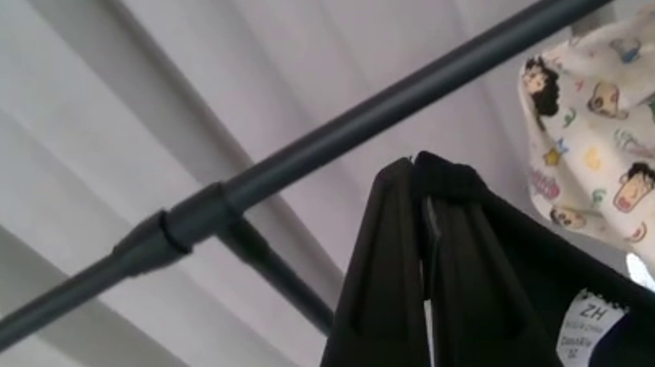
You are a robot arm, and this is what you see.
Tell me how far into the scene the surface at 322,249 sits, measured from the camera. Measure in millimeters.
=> 911 millimeters
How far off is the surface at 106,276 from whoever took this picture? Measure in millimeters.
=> 338 millimeters
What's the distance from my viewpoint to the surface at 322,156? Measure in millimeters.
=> 321 millimeters
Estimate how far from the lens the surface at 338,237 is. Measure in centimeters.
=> 90.5 centimeters
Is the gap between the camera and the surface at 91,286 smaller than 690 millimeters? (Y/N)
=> Y
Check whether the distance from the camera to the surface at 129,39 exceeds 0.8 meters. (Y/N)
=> N
